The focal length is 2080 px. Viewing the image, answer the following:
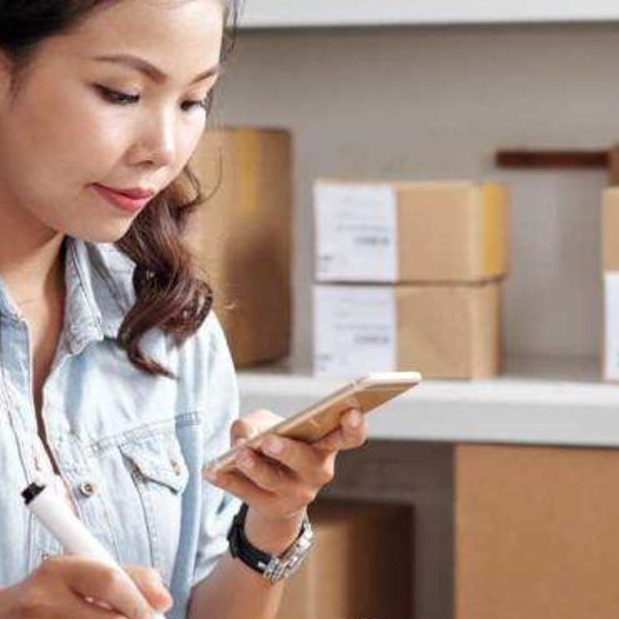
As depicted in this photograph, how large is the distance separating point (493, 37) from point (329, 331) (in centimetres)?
55

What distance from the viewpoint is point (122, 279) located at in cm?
137

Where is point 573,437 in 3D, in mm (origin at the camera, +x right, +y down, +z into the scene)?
(279, 136, 2212)

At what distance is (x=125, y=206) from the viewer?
4.04 feet

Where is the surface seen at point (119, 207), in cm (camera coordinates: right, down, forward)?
(-11, -6, 123)

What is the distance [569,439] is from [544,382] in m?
0.12

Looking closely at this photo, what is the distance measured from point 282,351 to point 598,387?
44 centimetres

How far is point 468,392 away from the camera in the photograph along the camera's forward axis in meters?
2.26

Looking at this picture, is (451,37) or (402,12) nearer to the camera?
(402,12)

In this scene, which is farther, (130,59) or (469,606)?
(469,606)

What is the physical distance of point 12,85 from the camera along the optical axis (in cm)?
125

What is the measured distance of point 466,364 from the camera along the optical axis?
2.29 metres

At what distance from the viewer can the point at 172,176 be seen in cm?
125

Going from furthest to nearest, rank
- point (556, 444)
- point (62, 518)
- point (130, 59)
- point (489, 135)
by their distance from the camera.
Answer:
1. point (489, 135)
2. point (556, 444)
3. point (130, 59)
4. point (62, 518)

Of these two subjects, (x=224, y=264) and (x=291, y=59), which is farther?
(x=291, y=59)

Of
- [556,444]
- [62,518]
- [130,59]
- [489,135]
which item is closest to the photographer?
[62,518]

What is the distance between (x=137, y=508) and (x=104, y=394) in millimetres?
76

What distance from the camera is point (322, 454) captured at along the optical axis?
1.20m

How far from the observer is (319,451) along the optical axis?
120cm

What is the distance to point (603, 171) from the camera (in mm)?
2614

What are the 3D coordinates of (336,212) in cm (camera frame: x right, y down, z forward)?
(3, -11, 229)

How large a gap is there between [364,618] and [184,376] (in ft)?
3.75

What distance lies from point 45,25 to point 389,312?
1.09 meters
